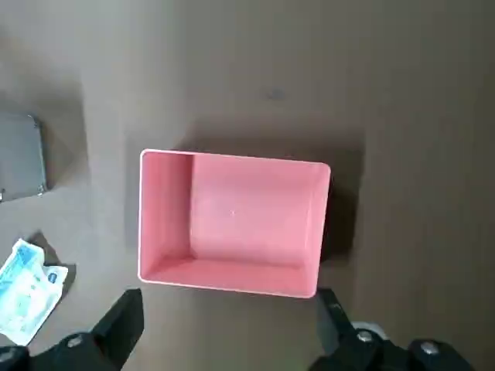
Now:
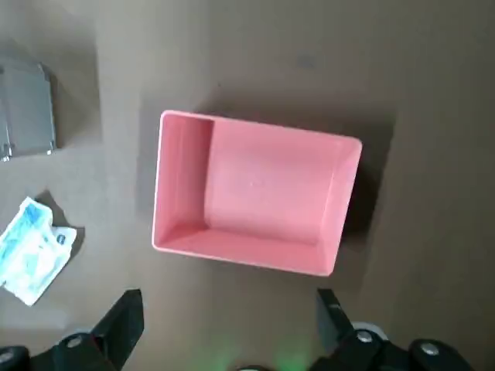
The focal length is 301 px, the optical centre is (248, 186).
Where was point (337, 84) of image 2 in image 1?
[306, 114]
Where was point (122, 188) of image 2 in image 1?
[110, 224]
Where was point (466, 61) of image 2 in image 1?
[423, 86]
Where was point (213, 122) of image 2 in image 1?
[193, 156]
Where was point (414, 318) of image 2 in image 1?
[406, 337]
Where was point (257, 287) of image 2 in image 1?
[247, 315]
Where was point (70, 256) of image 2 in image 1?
[62, 293]
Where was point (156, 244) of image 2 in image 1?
[143, 277]
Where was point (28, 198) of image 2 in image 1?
[20, 239]
